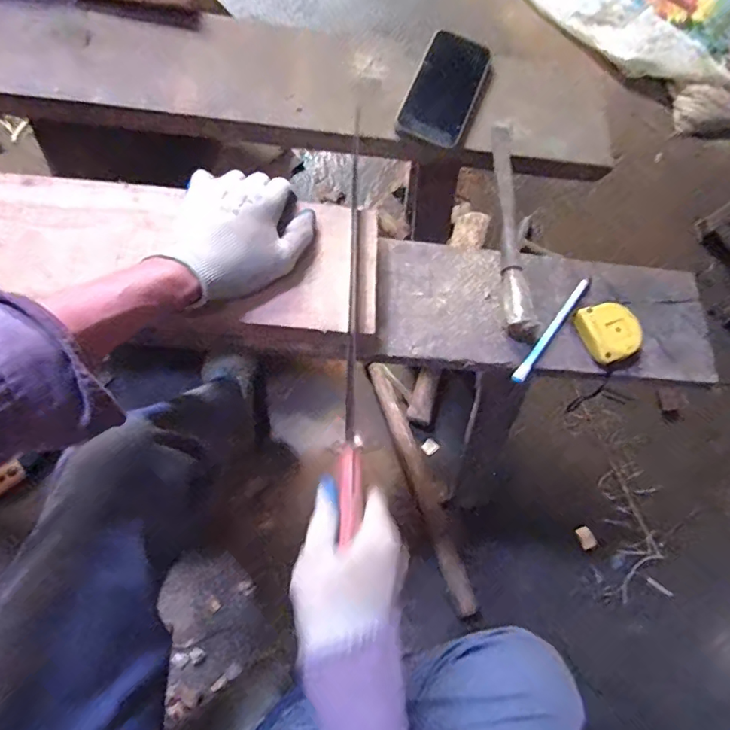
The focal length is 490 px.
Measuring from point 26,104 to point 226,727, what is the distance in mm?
756

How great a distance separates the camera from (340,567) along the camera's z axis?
33.8 cm

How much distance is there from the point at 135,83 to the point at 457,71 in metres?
0.37

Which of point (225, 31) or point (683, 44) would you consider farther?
point (683, 44)

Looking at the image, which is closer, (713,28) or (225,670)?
(225,670)

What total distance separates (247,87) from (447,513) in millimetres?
716

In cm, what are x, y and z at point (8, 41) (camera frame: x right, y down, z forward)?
(-38.8, -35.3, 53.2)

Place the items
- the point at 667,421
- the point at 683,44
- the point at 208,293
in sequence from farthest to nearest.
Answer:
the point at 683,44, the point at 667,421, the point at 208,293

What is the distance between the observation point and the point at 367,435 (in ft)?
3.02

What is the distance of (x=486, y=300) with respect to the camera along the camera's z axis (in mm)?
503

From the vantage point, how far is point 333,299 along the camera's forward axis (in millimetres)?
446

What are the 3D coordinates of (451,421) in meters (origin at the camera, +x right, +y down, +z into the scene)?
(0.163, 0.106, 0.925)

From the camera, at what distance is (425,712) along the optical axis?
17.94 inches

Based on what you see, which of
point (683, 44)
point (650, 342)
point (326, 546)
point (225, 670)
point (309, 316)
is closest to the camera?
point (326, 546)

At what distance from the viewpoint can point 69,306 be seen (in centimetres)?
32.7

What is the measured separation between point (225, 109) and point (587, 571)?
91.6cm

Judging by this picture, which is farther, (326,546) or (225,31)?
(225,31)

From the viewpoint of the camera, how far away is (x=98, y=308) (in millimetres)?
332

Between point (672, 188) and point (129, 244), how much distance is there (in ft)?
4.25

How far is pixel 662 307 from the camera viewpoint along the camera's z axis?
0.54m

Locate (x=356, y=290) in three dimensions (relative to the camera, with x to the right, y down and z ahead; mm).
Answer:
(-8, -69, 452)

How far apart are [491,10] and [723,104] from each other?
640 millimetres

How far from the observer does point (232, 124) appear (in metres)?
0.55
